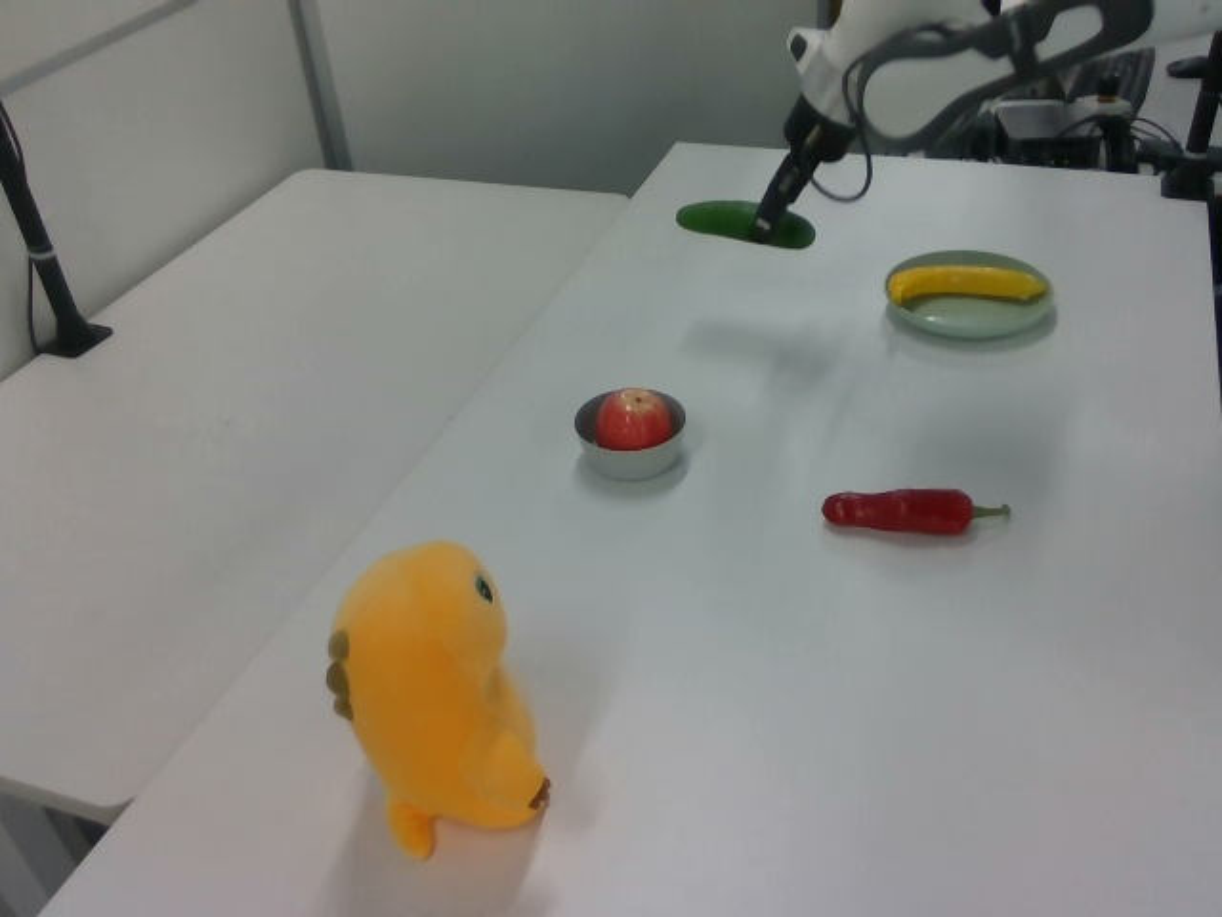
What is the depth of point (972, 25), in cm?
107.9
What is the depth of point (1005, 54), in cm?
97.6
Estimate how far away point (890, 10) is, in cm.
109.1
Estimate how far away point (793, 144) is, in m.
1.233
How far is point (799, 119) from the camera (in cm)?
121.8
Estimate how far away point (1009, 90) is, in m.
0.991
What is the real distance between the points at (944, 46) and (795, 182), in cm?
26.8
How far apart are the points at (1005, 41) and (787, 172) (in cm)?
31.4
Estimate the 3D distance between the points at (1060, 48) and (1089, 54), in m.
0.023
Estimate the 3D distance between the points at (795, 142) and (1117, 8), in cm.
37.2
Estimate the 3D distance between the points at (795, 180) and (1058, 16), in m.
0.353
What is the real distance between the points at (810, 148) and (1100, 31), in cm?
34.2
